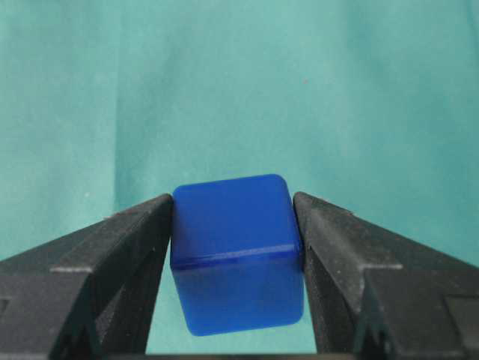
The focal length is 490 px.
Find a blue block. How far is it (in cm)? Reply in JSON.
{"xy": [236, 260], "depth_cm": 13.4}
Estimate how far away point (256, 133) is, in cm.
31.0
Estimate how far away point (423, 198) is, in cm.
30.0
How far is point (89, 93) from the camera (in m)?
0.317
